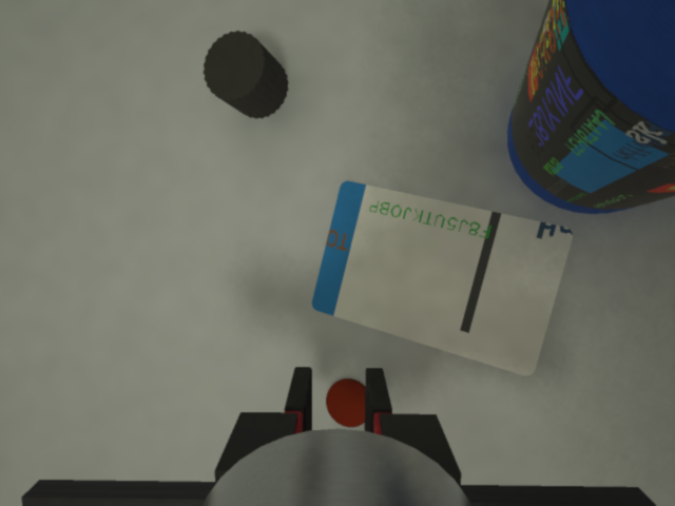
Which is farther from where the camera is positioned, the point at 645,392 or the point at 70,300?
the point at 70,300

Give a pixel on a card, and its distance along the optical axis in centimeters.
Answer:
(442, 274), 15.5 centimeters

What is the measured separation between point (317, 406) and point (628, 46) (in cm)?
15.3

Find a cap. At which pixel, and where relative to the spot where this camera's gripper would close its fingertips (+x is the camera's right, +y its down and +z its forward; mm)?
(245,75), offset (-35, -117, 15)

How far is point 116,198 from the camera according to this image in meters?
0.200

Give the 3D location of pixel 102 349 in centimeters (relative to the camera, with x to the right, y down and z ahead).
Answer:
(-11.4, 4.7, 20.1)

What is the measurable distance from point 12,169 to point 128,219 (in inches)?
3.19

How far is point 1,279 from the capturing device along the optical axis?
0.726 feet

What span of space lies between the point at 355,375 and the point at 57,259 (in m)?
0.162

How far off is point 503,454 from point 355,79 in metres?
0.152

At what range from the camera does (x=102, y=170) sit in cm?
20.2

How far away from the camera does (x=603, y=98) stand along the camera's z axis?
0.066 metres

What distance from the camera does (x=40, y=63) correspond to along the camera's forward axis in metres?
0.214

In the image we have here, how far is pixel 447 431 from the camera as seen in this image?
0.507 feet

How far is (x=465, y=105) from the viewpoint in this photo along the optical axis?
0.504ft

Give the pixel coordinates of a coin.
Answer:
(347, 402)

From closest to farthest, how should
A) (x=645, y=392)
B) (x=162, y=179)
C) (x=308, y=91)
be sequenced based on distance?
1. (x=645, y=392)
2. (x=308, y=91)
3. (x=162, y=179)

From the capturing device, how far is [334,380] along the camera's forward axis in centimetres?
16.7

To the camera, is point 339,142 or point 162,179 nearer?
point 339,142

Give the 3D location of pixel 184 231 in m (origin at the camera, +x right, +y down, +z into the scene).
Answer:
(-0.070, -0.010, 0.188)
